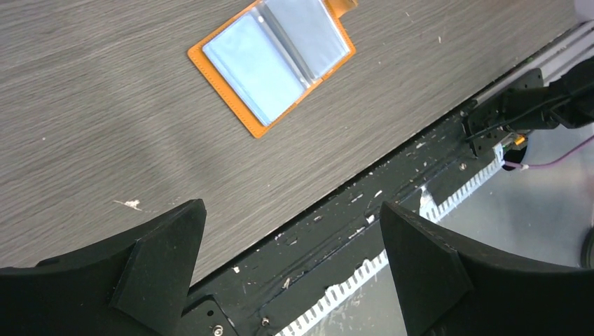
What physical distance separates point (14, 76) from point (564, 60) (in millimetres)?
786

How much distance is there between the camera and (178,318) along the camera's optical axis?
0.387ft

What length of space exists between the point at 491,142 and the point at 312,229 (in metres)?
0.324

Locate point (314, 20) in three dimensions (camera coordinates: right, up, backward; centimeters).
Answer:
(1.8, 15.7, -31.9)

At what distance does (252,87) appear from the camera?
29.7 centimetres

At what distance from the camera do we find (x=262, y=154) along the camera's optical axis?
316mm

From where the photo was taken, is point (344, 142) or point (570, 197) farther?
point (570, 197)

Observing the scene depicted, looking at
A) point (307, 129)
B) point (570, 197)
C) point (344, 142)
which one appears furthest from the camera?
point (570, 197)

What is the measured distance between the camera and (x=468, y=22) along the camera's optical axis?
1.417 feet

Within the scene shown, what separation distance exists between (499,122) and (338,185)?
29.2 cm

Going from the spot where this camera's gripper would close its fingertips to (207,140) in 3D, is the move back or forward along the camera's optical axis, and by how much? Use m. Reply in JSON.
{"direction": "forward", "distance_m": 0.142}

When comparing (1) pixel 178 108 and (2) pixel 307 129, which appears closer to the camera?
(1) pixel 178 108

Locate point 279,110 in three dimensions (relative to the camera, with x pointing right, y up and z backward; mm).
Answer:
(-18, 60, -311)

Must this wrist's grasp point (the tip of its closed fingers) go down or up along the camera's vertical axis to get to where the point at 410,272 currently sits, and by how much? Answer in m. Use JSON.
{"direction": "down", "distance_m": 0.020}

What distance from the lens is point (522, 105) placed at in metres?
0.436

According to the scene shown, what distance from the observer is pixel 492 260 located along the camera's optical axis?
0.073m

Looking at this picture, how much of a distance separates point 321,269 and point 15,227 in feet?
0.949

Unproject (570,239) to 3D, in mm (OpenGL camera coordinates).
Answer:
(567, -147, -621)

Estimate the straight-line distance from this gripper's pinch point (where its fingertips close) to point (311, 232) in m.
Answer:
0.212

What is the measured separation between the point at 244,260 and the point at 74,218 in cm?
15.7

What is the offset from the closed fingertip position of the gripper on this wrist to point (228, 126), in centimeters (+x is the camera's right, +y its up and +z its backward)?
(-6.4, 6.0, -14.9)

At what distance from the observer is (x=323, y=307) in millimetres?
368

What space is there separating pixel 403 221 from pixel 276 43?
0.243 m

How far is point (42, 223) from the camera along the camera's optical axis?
9.50 inches

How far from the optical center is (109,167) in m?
0.258

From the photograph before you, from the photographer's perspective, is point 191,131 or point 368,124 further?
point 368,124

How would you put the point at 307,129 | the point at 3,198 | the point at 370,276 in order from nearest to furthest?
the point at 3,198, the point at 307,129, the point at 370,276
